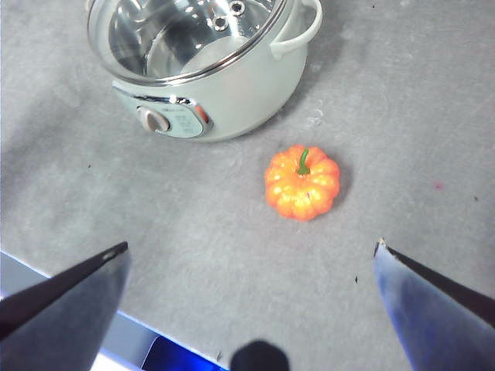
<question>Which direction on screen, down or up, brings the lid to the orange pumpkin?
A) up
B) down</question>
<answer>B) down</answer>
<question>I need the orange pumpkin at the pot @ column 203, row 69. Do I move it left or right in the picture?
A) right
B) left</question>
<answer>B) left</answer>
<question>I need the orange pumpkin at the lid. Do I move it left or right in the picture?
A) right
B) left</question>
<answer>B) left</answer>
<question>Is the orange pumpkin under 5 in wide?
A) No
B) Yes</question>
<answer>B) Yes</answer>
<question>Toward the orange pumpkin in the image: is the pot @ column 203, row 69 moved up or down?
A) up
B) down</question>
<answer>B) down</answer>
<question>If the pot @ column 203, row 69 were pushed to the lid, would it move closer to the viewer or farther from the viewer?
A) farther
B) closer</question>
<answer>A) farther</answer>
